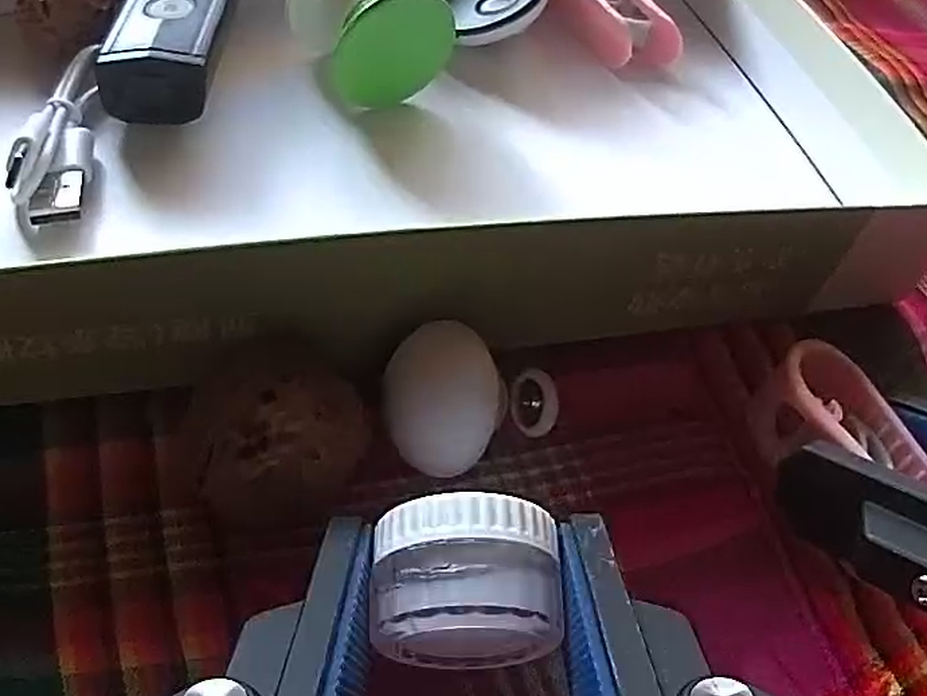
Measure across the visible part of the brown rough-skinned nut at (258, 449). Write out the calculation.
Physical span ~ 3.0 cm
Edges: (200, 501), (343, 375)
Span in pixels = sqrt((343 - 200)**2 + (501 - 375)**2) = 191 px
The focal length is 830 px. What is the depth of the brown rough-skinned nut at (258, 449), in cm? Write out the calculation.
Distance from the camera = focal length * physical span / span in pixels = 830 * 3.0 / 191 = 13.0 cm
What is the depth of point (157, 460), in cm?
13.8
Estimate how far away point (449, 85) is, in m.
0.21
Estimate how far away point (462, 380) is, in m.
0.13
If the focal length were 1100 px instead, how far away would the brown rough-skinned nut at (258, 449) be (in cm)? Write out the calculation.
Distance from the camera = focal length * physical span / span in pixels = 1100 * 3.0 / 191 = 17.3 cm
